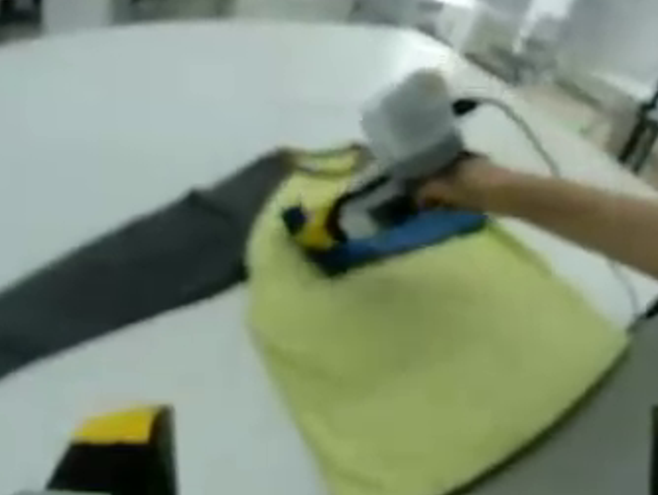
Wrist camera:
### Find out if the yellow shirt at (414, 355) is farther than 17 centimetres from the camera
yep

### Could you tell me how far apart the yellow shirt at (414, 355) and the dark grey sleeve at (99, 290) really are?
29.1 centimetres

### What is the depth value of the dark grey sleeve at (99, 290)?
34.4 centimetres

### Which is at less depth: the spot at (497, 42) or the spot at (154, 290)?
the spot at (154, 290)

